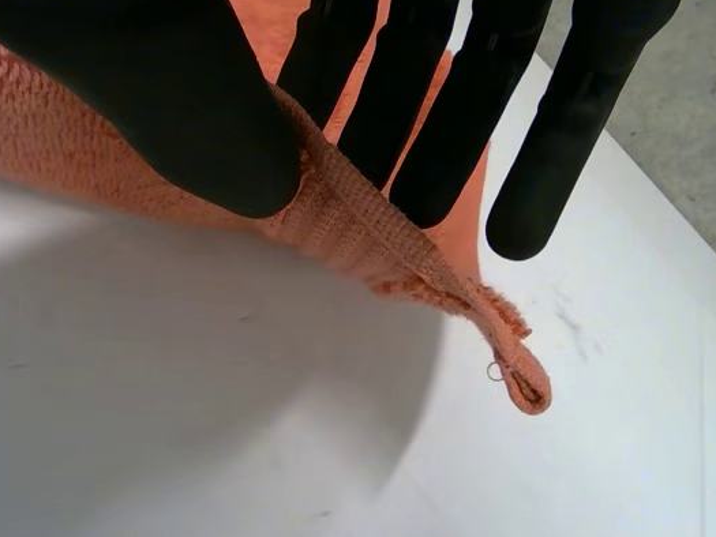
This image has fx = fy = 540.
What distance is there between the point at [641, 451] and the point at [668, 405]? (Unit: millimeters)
62 mm.
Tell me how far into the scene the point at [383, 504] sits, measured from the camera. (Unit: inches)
6.7 in.
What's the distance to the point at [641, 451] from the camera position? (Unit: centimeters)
27.6 cm.
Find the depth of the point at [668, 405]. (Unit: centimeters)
32.2 cm.
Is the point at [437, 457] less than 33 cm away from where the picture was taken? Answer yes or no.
Yes.
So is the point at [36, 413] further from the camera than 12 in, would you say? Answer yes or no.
No.
